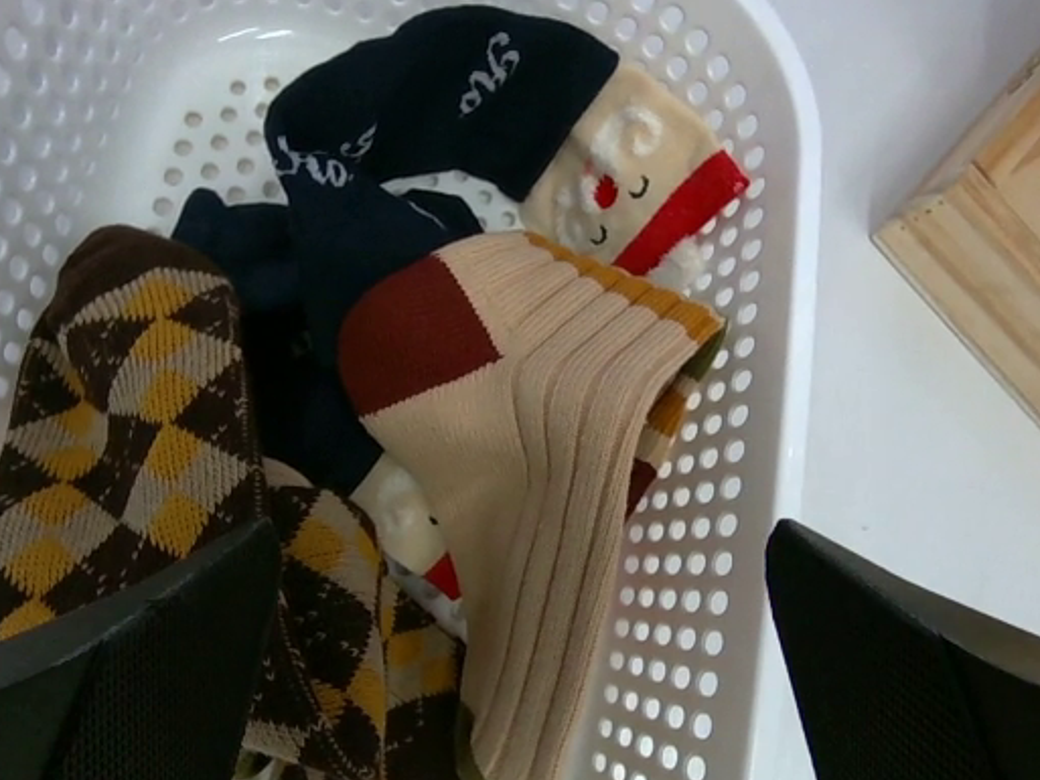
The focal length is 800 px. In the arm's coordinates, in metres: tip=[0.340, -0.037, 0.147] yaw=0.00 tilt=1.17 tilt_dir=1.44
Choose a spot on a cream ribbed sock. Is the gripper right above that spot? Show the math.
Cream ribbed sock: pixel (538, 507)
Going straight down, the gripper lands at: (420, 599)
Gap right in the picture ≈ 0.021 m
Gap up in the picture ≈ 0.020 m
Picture right, in the arm's axes = (cos(yaw), sin(yaw)) = (cos(0.00), sin(0.00)) = (1.000, 0.000)
Picture up, in the arm's axes = (-sin(yaw), cos(yaw)) = (0.000, 1.000)
Move = gap right × picture right + gap up × picture up = 0.021 × (1.000, 0.000) + 0.020 × (0.000, 1.000) = (0.021, 0.020) m
Goal = tip + move = (0.340, -0.037) + (0.021, 0.020) = (0.361, -0.017) m
Distance to move = √(0.021² + 0.020²) = 0.029 m
Lined up (within 0.02 m)? 0.029 ≥ 0.02, so no
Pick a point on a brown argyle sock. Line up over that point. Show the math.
Brown argyle sock: pixel (112, 444)
Going straight down, the gripper lands at: (420, 599)
Gap right in the picture ≈ -0.084 m
Gap up in the picture ≈ 0.030 m
Picture right, in the arm's axes = (cos(yaw), sin(yaw)) = (cos(0.00), sin(0.00)) = (1.000, 0.000)
Picture up, in the arm's axes = (-sin(yaw), cos(yaw)) = (0.000, 1.000)
Move = gap right × picture right + gap up × picture up = -0.084 × (1.000, 0.000) + 0.030 × (0.000, 1.000) = (-0.084, 0.030) m
Goal = tip + move = (0.340, -0.037) + (-0.084, 0.030) = (0.256, -0.007) m
Distance to move = √((-0.084)² + 0.030²) = 0.089 m
Lined up already (within 0.02 m)? 0.089 ≥ 0.02, so no
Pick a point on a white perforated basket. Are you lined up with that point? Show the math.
White perforated basket: pixel (749, 262)
Going straight down, the gripper lands at: (420, 599)
Gap right in the picture ≈ 0.095 m
Gap up in the picture ≈ 0.107 m
Picture right, in the arm's axes = (cos(yaw), sin(yaw)) = (cos(0.00), sin(0.00)) = (1.000, 0.000)
Picture up, in the arm's axes = (-sin(yaw), cos(yaw)) = (0.000, 1.000)
Move = gap right × picture right + gap up × picture up = 0.095 × (1.000, 0.000) + 0.107 × (0.000, 1.000) = (0.095, 0.107) m
Goal = tip + move = (0.340, -0.037) + (0.095, 0.107) = (0.435, 0.070) m
Distance to move = √(0.095² + 0.107²) = 0.143 m
Lined up (within 0.02 m)? 0.143 ≥ 0.02, so no
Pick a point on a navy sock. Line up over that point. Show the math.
Navy sock: pixel (438, 100)
Going straight down, the gripper lands at: (420, 599)
Gap right in the picture ≈ -0.008 m (measured in the arm's xy plane; from this camera angle, the point appears right of the landing spot)
Gap up in the picture ≈ 0.148 m
Picture right, in the arm's axes = (cos(yaw), sin(yaw)) = (cos(0.00), sin(0.00)) = (1.000, 0.000)
Picture up, in the arm's axes = (-sin(yaw), cos(yaw)) = (0.000, 1.000)
Move = gap right × picture right + gap up × picture up = -0.008 × (1.000, 0.000) + 0.148 × (0.000, 1.000) = (-0.008, 0.148) m
Goal = tip + move = (0.340, -0.037) + (-0.008, 0.148) = (0.332, 0.111) m
Distance to move = √((-0.008)² + 0.148²) = 0.148 m
Lined up already (within 0.02 m)? 0.148 ≥ 0.02, so no
